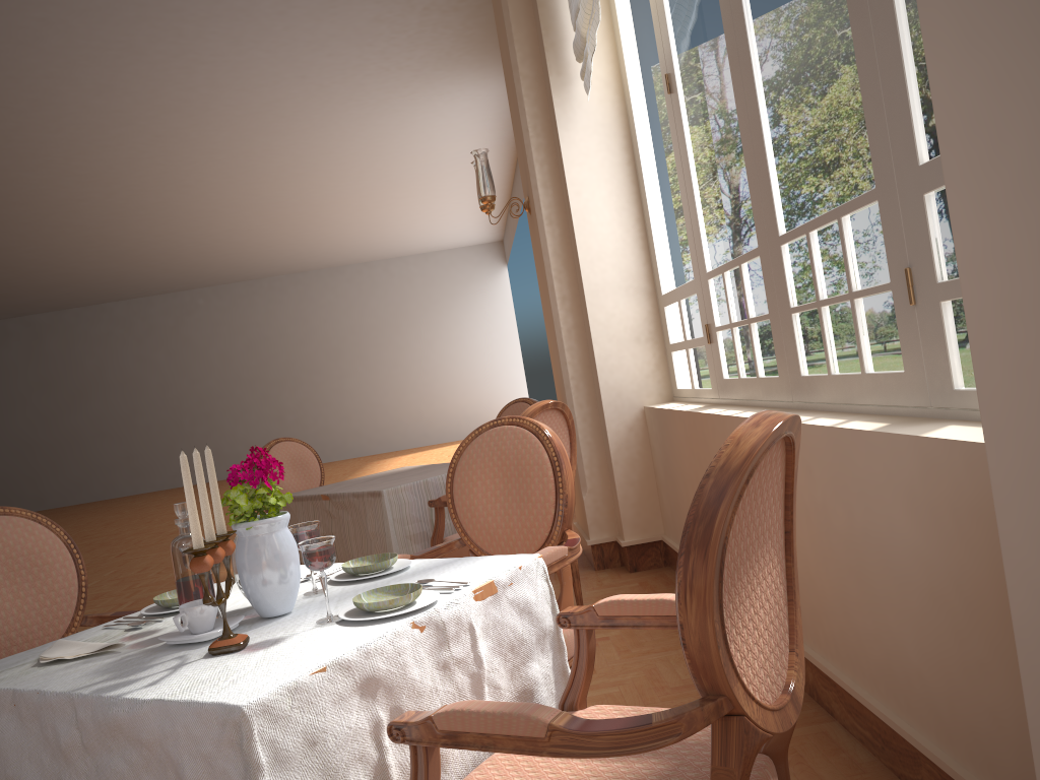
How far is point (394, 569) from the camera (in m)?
1.857
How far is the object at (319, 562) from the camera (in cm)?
148.7
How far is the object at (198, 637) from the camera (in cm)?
153.0
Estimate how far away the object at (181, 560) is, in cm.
162.2
